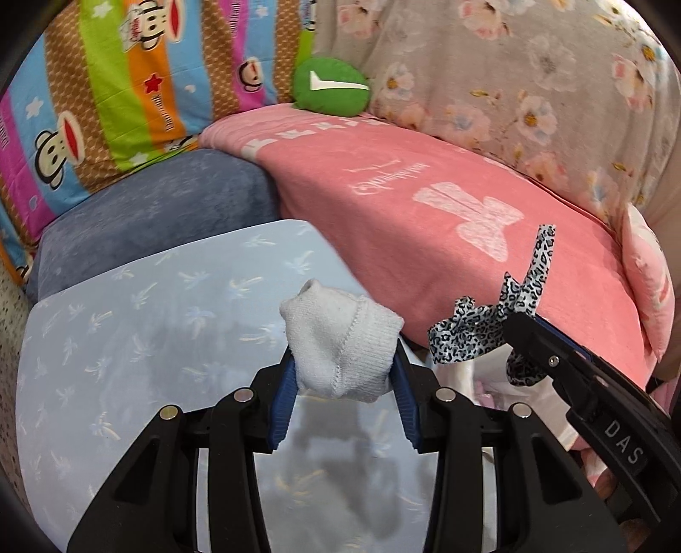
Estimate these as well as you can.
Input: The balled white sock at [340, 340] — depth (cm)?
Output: 10.2 centimetres
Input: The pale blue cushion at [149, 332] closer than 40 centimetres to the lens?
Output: yes
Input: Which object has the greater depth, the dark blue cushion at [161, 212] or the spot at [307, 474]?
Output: the dark blue cushion at [161, 212]
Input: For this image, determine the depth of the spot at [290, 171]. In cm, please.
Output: 56.7 centimetres
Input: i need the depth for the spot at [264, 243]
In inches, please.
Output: 16.1 inches
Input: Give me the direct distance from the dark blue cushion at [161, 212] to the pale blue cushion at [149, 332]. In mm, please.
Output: 344 millimetres
